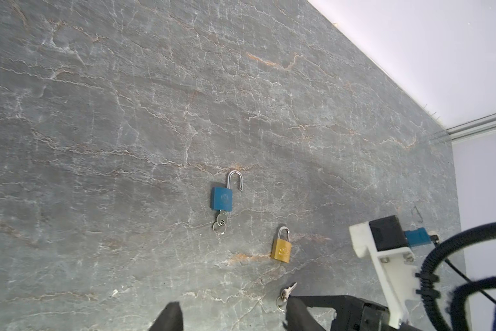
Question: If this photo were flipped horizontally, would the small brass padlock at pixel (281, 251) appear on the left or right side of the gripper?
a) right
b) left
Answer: b) left

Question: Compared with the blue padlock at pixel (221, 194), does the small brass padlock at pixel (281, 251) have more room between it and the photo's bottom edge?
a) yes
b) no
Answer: b) no

